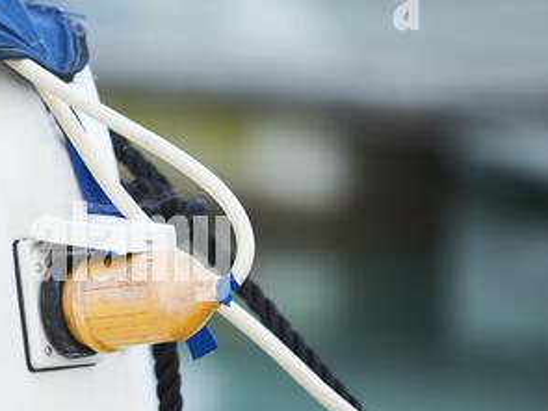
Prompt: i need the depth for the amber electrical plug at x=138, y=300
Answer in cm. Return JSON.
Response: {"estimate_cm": 139}

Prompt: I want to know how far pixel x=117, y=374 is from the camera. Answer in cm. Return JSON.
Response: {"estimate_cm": 159}

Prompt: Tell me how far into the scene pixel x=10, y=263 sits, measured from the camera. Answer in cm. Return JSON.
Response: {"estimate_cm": 146}

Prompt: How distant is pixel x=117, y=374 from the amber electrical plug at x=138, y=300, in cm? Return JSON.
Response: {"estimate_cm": 22}

